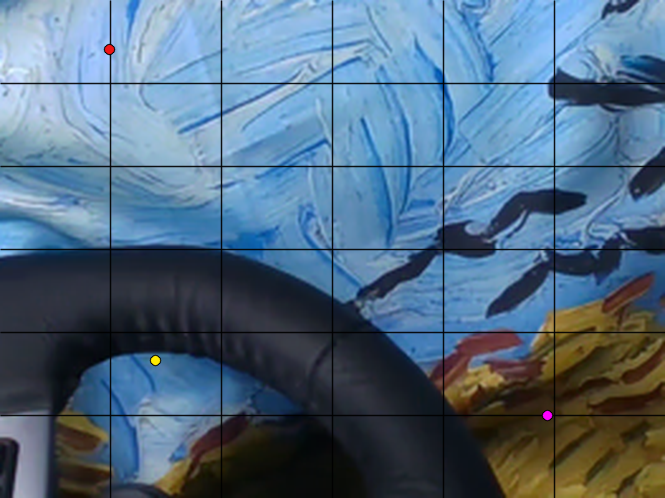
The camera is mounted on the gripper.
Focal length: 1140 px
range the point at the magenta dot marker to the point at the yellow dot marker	142 millimetres
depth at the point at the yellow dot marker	413 millimetres
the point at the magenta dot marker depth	414 millimetres
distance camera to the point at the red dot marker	423 millimetres
